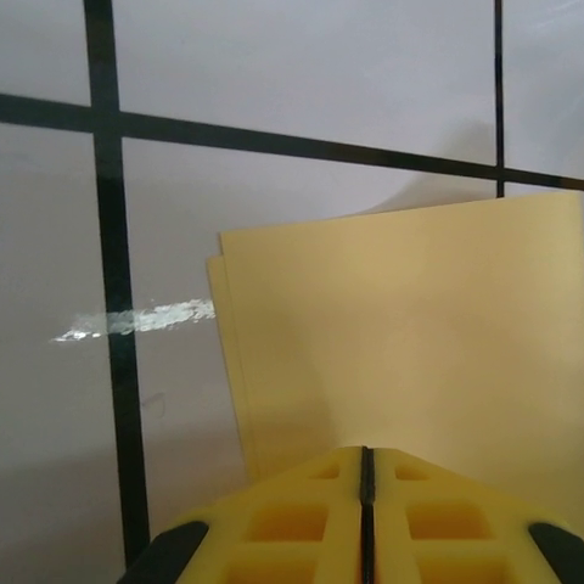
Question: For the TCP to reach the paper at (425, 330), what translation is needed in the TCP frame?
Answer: Right by 1.3 cm, up by 1.5 cm and forward by 2.8 cm.

